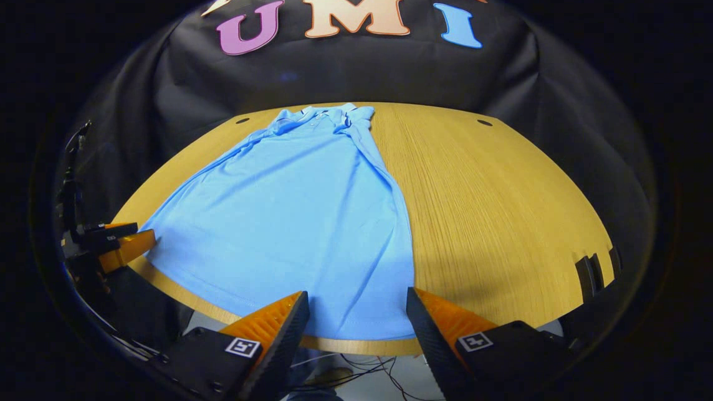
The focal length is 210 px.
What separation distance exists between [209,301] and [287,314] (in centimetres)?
11.6

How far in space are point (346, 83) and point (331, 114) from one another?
10.20 inches

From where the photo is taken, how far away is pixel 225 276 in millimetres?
158

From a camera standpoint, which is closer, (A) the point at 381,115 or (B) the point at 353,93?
(A) the point at 381,115

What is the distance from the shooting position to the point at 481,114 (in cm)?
65.7

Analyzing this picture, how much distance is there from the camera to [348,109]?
0.53 m

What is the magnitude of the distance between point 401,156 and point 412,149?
1.63 inches

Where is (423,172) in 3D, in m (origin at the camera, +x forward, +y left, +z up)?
(0.276, -0.097, 0.047)

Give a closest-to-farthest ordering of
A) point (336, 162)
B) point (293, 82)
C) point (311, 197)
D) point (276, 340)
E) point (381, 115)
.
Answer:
point (276, 340) → point (311, 197) → point (336, 162) → point (381, 115) → point (293, 82)

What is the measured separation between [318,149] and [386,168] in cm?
13.5

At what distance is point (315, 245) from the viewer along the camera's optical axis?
0.621 ft

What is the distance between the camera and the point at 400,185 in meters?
0.25

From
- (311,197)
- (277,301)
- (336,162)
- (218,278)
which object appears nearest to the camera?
(277,301)

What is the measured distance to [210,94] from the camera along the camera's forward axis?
1.799ft

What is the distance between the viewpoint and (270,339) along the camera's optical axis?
0.229 ft

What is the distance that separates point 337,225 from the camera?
8.14 inches

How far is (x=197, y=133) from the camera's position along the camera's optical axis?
2.132ft

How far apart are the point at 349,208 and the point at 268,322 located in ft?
0.53

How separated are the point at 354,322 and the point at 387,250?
0.08m

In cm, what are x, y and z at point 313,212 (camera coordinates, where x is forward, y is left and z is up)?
(22.4, 5.0, -1.5)

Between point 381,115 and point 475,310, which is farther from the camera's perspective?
point 381,115

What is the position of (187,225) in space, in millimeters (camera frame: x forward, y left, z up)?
(209, 245, -36)
